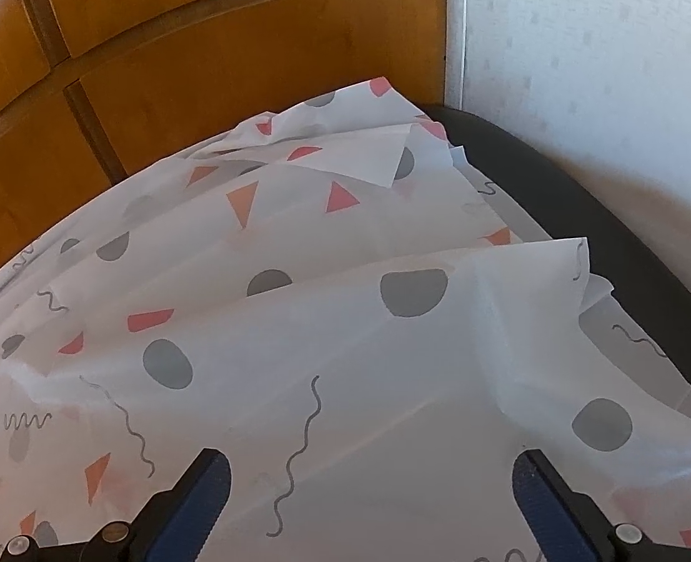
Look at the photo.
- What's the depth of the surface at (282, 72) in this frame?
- 0.347 m.
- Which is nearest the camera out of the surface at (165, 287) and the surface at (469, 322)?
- The surface at (469, 322).
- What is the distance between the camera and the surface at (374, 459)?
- 0.170 m.
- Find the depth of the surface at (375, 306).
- 0.174 m.
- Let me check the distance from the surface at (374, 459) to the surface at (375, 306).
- 0.074 m.
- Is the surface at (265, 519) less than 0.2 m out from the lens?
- Yes.
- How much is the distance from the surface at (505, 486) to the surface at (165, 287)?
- 0.248 m.
